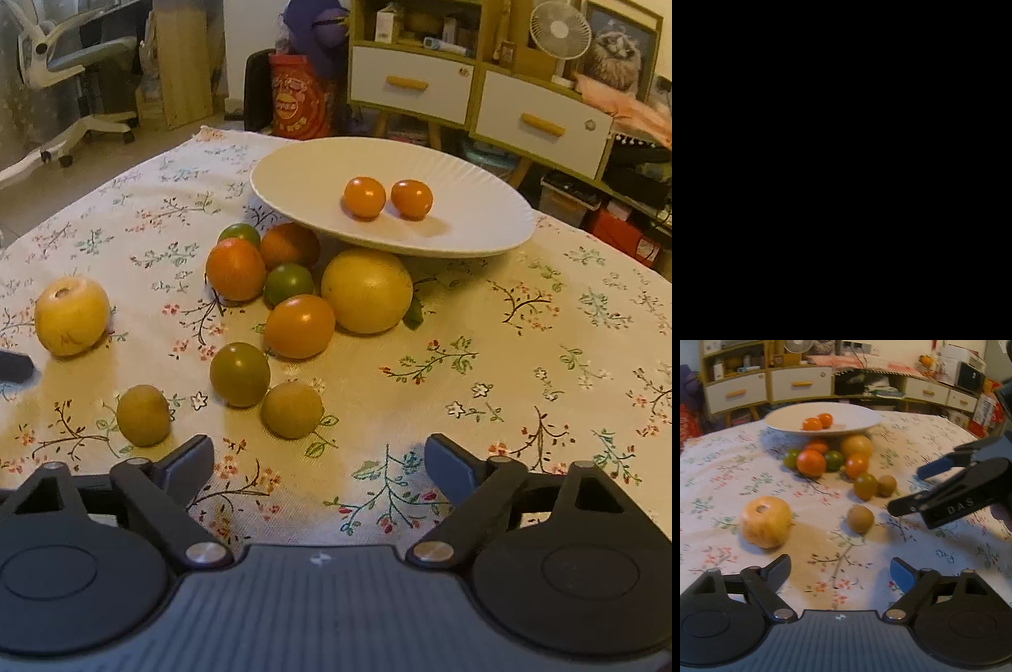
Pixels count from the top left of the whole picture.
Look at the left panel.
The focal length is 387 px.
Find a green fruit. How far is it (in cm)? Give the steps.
Pixel: (240, 374)
Opposite edges: (240, 343), (240, 408)
Apparent size = 408 - 343 = 65 px
Physical size ≈ 3.0 cm
Depth = focal length * physical size / apparent size = 387 * 3.0 / 65 = 17.9 cm
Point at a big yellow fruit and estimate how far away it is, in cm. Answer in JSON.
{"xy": [365, 290], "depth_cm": 19.5}
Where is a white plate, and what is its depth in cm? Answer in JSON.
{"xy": [302, 175], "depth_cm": 28.7}
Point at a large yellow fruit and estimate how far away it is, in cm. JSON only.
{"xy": [71, 316], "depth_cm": 17.9}
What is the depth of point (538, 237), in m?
0.29
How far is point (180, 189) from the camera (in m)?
0.32
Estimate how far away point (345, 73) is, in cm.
104.7
